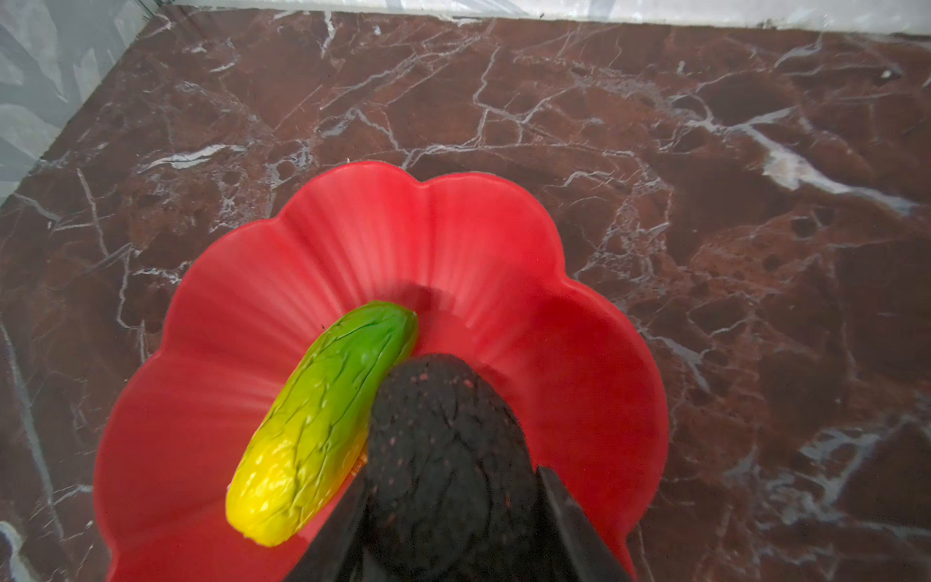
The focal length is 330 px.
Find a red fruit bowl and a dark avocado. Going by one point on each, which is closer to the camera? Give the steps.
Red fruit bowl: pixel (451, 247), depth ≈ 18.5 cm
Dark avocado: pixel (451, 469), depth ≈ 7.2 cm
Comparison: 7.2 < 18.5
Closer: dark avocado
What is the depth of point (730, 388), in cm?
15.7
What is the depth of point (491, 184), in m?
0.16
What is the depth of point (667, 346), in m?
0.17
